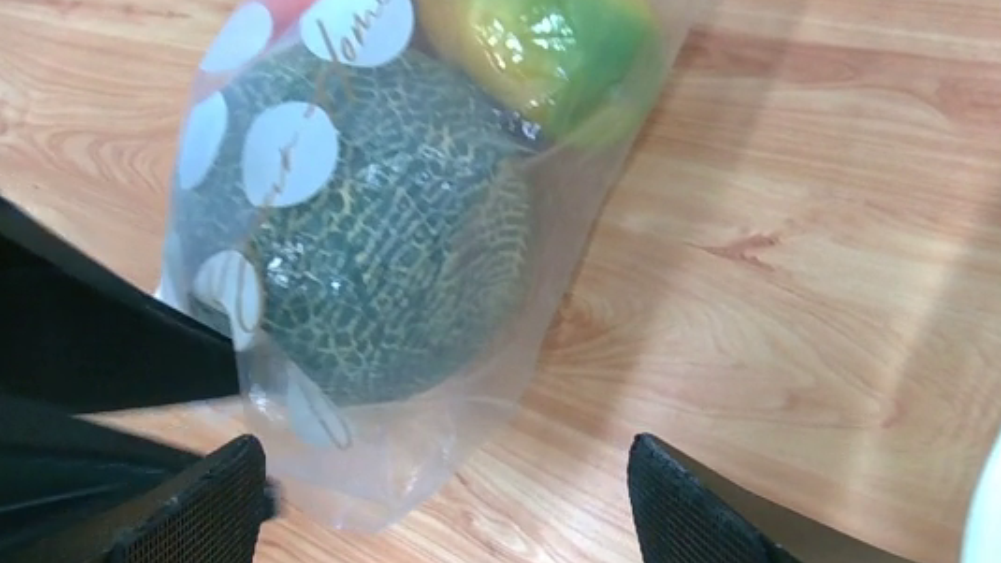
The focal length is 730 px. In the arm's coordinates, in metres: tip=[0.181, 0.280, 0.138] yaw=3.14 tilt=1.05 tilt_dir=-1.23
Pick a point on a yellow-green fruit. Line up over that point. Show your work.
Yellow-green fruit: pixel (565, 40)
Spot straight below the gripper: (629, 450)
Gap right in the image ~ 0.010 m, after correcting for the viewing angle (in raw pixels, the point is left of the landing spot)
Gap up in the image ~ 0.112 m
Image right, in the arm's axes = (cos(yaw), sin(yaw)) = (cos(3.14), sin(3.14)) = (-1.000, 0.002)
Image up, in the arm's axes = (-sin(yaw), cos(yaw)) = (-0.002, -1.000)
Move = gap right * image right + gap up * image up = 0.010 * (-1.000, 0.002) + 0.112 * (-0.002, -1.000) = (-0.010, -0.112) m
New position = tip + move = (0.181, 0.280) + (-0.010, -0.112) = (0.171, 0.168) m
Length of the move = sqrt((-0.010)**2 + (-0.112)**2) = 0.112 m
Lined up already (within 0.02 m)? 0.112 >= 0.02, so no
